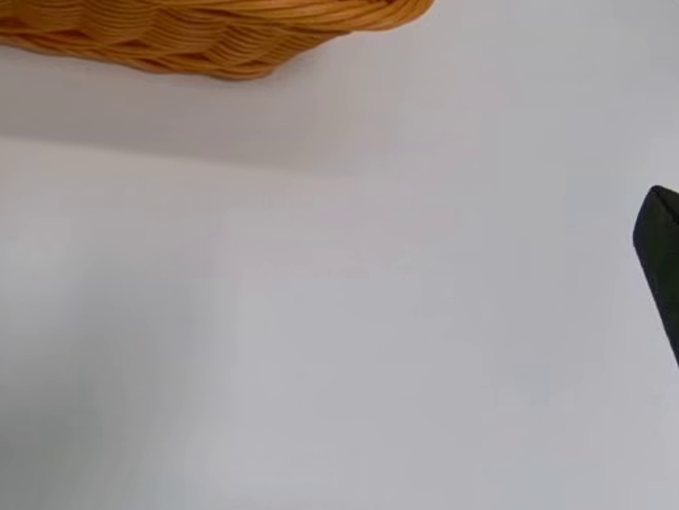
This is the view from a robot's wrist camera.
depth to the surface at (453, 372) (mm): 335
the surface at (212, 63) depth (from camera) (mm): 335
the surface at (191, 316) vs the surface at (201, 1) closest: surface at (201, 1)
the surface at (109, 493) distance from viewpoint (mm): 272
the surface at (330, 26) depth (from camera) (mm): 280
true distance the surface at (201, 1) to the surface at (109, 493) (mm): 161
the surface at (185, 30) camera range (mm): 303
